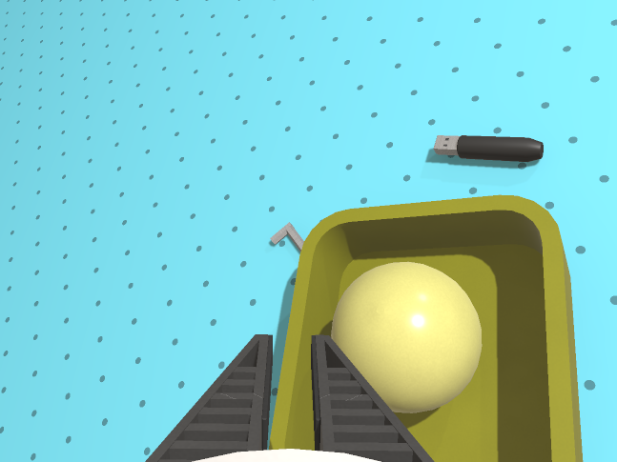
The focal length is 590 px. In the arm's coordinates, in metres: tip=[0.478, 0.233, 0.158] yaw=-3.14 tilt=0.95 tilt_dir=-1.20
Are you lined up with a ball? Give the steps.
Ball: pixel (409, 334)
Where the gripper would land if it went straight down: (418, 431)
Error right in the picture ≈ 0.015 m
Error up in the picture ≈ 0.021 m
Picture right, in the arm's axes = (cos(yaw), sin(yaw)) = (cos(-3.14), sin(-3.14)) = (-1.000, -0.002)
Picture up, in the arm's axes = (-sin(yaw), cos(yaw)) = (0.002, -1.000)
Move = error right · picture right + error up · picture up = 0.015 · (-1.000, -0.002) + 0.021 · (0.002, -1.000) = (-0.015, -0.021) m
Target = tip + move = (0.478, 0.233) + (-0.015, -0.021) = (0.463, 0.212) m
Distance to move = √((-0.015)² + (-0.021)²) = 0.026 m
Lined up (within 0.02 m)? 0.026 ≥ 0.02, so no
